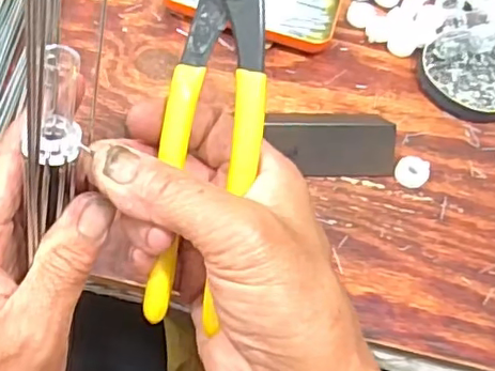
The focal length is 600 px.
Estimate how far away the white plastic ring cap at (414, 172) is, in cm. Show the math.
Edges: (394, 172), (430, 172)
Actual size ≈ 2.6 cm
Size in the image = 430 - 394 = 36 px
Distance from the camera = focal length × actual size / size in the image = 600 × 2.6 / 36 = 43.3 cm
